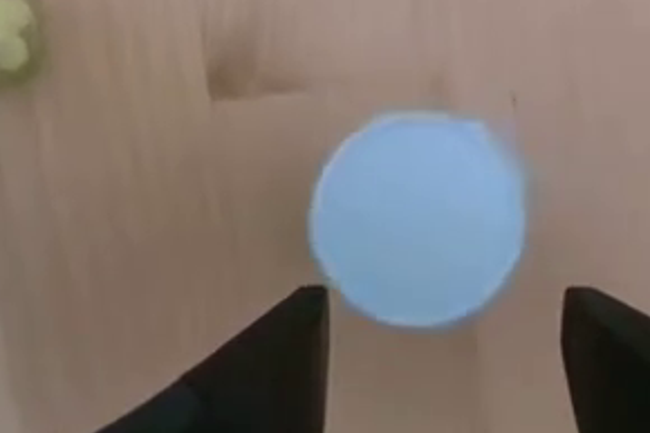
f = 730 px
<question>In the real world, how wide is the white cap at 418,198, in centimetres? Answer in JSON.</question>
<answer>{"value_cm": 2.5}</answer>
<question>From the camera, how far is the white cap at 418,198, in centimetres? Answer in JSON.</question>
<answer>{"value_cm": 8.3}</answer>
